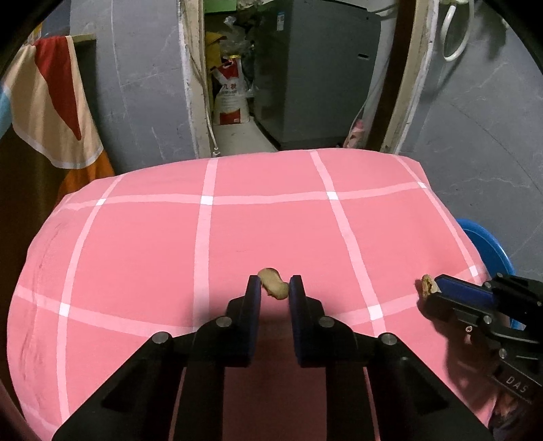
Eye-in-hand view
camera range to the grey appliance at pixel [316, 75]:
719 mm
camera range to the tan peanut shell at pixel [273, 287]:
116 mm
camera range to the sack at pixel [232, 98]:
1163 mm
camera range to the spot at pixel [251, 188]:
172 mm
